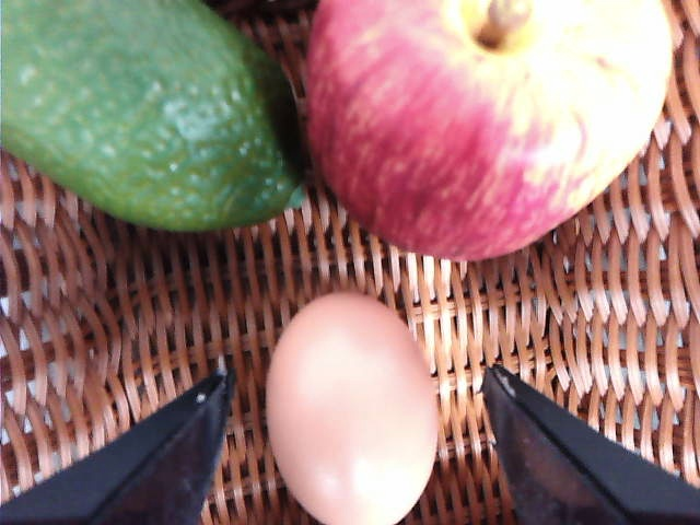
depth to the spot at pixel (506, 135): 7.9 cm.
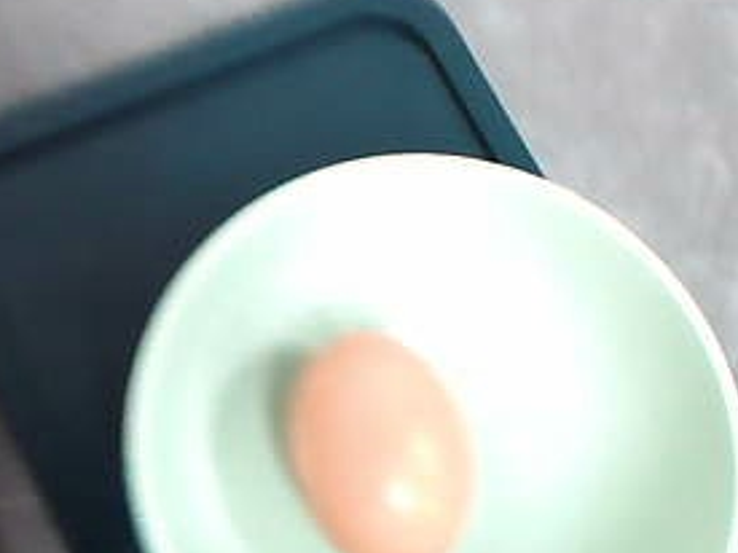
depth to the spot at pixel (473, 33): 38.3 cm.
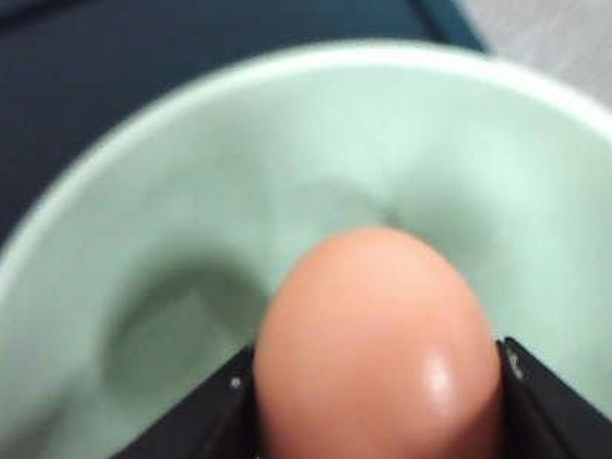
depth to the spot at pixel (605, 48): 19.4 cm.
